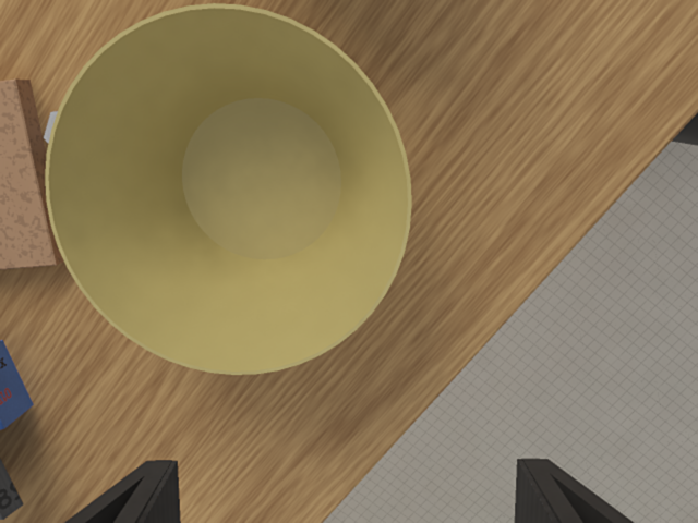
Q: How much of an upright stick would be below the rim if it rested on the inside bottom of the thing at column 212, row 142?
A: 2.9 inches.
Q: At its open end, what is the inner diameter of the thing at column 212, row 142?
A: 6.4 inches.
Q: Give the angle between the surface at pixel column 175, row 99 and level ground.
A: 63°.
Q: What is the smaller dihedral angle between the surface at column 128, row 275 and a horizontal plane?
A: 64°.
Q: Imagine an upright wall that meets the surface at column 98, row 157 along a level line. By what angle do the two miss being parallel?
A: 26°.
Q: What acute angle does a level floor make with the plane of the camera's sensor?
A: 15°.
